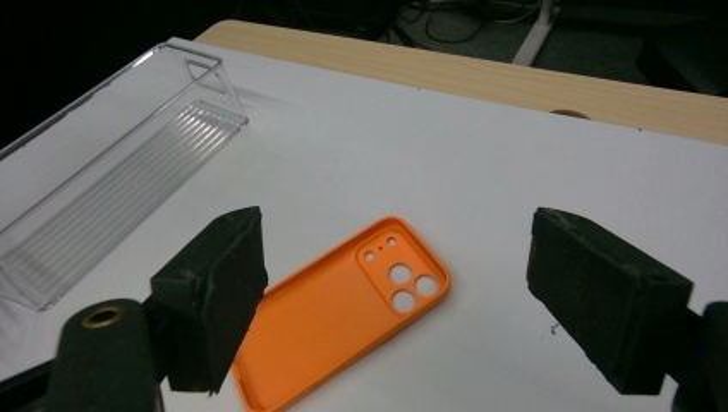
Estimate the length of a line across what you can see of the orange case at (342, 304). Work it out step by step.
Physical size ~ 15.4 cm
Endpoints: (235, 377), (427, 247)
Size in the image = sqrt((427 - 235)**2 + (377 - 247)**2) = 232 px
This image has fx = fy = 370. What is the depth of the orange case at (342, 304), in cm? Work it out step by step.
Distance from the camera = focal length * physical size / size in the image = 370 * 15.4 / 232 = 24.6 cm
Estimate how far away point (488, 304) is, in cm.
24.5
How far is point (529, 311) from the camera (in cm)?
23.8
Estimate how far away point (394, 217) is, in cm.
28.1
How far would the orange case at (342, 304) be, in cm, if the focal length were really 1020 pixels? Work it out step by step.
Distance from the camera = focal length * physical size / size in the image = 1020 * 15.4 / 232 = 67.7 cm
